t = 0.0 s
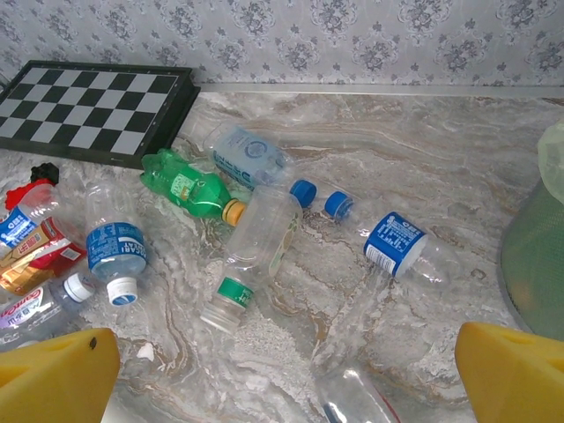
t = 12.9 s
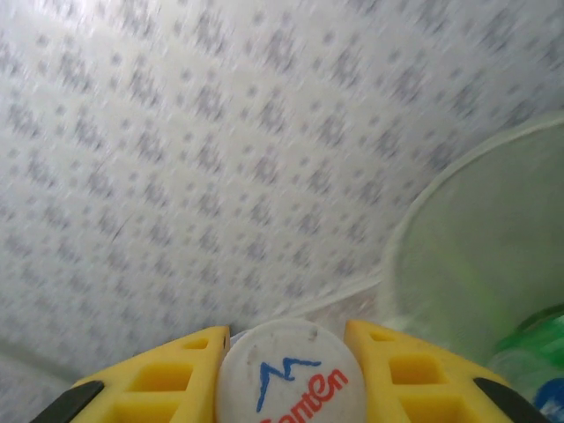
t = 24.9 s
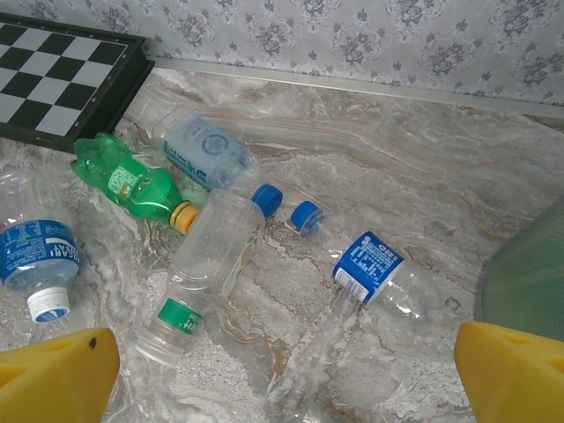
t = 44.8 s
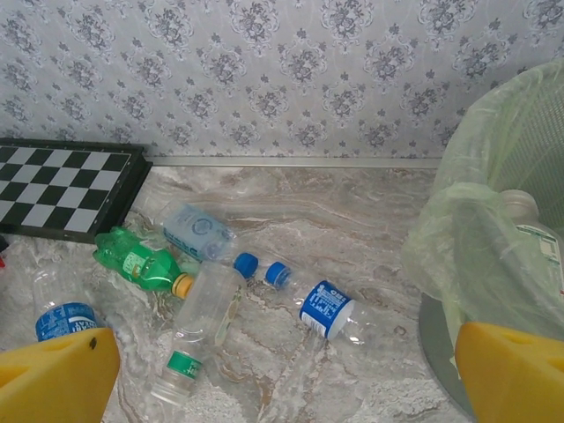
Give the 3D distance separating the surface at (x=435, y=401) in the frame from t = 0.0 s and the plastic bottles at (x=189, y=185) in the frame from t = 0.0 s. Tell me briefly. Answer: Around 13.5 inches.
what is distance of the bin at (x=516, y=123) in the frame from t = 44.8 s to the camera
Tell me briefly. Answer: Estimated at 10.1 inches.
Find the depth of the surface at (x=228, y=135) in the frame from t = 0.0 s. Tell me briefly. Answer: 17.6 inches from the camera.
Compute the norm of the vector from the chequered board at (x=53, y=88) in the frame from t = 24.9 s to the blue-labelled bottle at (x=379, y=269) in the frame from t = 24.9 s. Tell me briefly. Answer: approx 17.7 inches
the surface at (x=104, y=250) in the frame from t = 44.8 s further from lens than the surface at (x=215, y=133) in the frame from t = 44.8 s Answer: No.
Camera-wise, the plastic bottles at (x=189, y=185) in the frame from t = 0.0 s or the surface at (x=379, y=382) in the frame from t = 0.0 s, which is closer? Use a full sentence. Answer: That's the surface at (x=379, y=382) in the frame from t = 0.0 s.
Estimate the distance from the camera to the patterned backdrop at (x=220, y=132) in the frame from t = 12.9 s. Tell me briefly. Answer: Close to 19.4 inches.
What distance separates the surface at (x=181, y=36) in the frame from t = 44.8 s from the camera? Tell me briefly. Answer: Somewhere near 18.3 inches.
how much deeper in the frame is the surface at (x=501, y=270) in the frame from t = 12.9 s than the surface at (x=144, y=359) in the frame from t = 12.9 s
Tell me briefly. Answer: That's about 11.9 inches.
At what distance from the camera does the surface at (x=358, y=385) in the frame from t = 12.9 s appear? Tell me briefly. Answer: 2.4 inches.
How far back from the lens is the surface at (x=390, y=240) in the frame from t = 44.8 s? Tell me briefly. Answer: About 19.5 inches from the camera.
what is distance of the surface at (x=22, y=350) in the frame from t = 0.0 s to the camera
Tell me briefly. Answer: That's 3.0 inches.
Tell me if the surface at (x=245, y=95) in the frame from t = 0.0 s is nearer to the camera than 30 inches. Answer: Yes.
